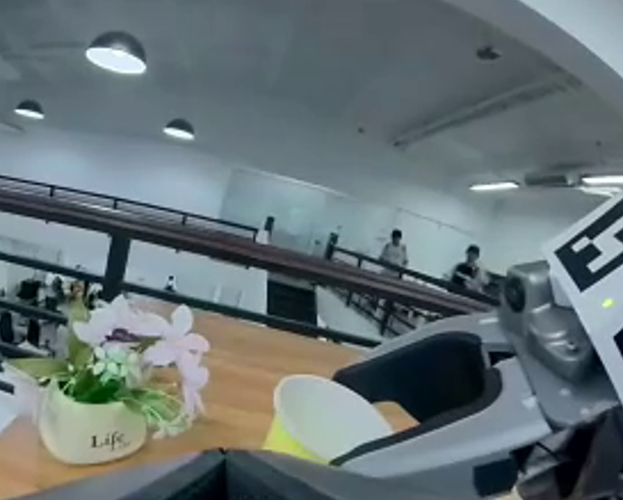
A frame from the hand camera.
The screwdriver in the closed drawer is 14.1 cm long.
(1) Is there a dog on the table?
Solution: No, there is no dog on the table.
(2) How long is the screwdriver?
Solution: The screwdriver is 14.1 cm long.
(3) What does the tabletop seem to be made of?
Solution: It seems to be made of wood.
(4) Give me the depth of the point at <471, 323>. No need to be exact.
Solution: That's 21 cm.
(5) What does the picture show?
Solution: A gripper reaches toward a cup on a wooden table beside a small pot of flowers, with railings and two people in the background of a large indoor space.
